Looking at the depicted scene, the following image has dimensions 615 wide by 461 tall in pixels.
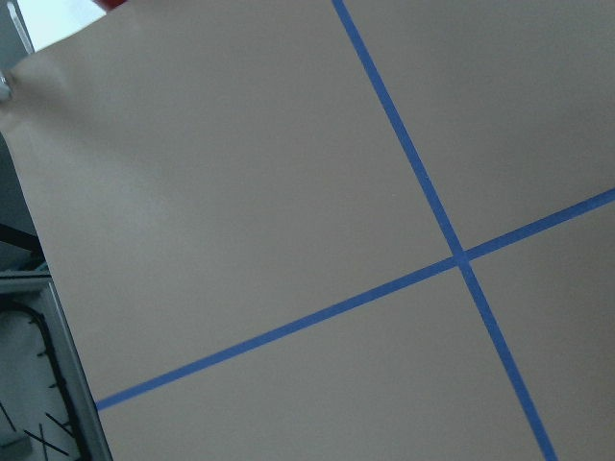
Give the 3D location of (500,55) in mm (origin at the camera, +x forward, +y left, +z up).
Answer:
(409, -176, 163)

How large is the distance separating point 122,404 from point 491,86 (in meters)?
0.48

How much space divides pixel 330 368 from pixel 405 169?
7.87 inches

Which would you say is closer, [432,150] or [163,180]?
[432,150]

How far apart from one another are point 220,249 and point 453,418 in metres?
0.27

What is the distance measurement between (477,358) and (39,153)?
0.50 metres

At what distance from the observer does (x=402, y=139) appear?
42.1cm

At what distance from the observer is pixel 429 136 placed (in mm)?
417

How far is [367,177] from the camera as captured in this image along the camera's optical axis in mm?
425

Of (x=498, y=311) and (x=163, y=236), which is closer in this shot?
(x=498, y=311)

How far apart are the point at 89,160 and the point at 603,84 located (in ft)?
1.66

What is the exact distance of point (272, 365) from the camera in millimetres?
432

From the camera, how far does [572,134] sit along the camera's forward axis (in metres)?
0.39

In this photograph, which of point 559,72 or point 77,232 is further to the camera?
point 77,232

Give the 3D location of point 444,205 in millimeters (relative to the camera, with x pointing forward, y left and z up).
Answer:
(411, -125, 26)

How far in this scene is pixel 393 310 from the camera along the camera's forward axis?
0.41 meters

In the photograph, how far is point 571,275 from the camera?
38.7 centimetres

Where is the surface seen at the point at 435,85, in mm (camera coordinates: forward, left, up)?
(418, -120, 138)

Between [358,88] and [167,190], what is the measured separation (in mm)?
219

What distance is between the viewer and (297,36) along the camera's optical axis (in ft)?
1.46

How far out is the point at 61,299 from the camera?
0.48 metres
